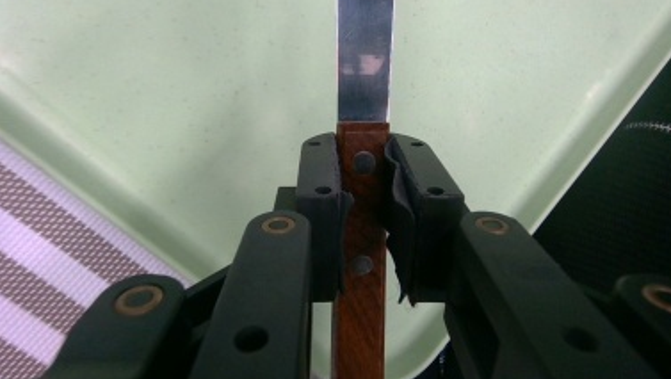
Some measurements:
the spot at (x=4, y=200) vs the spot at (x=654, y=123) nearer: The spot at (x=4, y=200).
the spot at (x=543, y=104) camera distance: 18.0 cm.
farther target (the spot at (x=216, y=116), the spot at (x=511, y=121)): The spot at (x=511, y=121).
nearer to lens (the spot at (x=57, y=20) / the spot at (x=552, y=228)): The spot at (x=57, y=20).
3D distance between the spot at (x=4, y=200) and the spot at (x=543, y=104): 21.9 cm.
